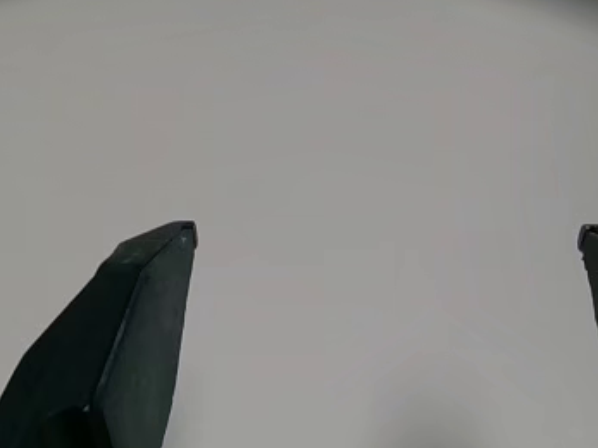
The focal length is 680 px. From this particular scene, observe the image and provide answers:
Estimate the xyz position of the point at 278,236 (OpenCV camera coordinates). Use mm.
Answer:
(-8, 5, 259)

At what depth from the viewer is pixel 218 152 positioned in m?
0.29

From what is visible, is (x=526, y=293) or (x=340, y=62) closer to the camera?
(x=526, y=293)

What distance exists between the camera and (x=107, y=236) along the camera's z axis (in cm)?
25.8

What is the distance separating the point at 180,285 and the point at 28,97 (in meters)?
0.24

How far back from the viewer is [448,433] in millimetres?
206

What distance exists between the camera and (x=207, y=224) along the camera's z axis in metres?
0.26

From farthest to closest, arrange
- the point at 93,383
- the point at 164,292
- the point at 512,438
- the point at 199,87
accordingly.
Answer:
the point at 199,87, the point at 512,438, the point at 164,292, the point at 93,383

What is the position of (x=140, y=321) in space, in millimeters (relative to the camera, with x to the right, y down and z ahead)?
(-22, 13, 96)

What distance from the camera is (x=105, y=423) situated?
3.13 inches

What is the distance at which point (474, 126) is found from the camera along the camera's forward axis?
313 millimetres

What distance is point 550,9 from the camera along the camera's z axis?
39.8 centimetres

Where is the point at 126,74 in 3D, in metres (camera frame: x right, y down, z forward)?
(-0.085, -0.074, 0.336)

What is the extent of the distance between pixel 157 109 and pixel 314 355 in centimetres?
15.1

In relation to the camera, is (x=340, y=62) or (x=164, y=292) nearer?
(x=164, y=292)

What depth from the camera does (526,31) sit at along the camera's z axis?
14.87 inches

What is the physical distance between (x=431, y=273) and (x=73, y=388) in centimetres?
18.6

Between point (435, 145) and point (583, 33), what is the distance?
14.7 centimetres

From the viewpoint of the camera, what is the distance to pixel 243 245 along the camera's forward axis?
0.25 metres

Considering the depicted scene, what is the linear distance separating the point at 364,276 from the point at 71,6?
25.2 cm

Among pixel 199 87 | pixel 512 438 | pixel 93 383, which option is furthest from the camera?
pixel 199 87

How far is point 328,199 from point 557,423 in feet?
0.39

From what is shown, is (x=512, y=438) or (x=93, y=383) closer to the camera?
(x=93, y=383)
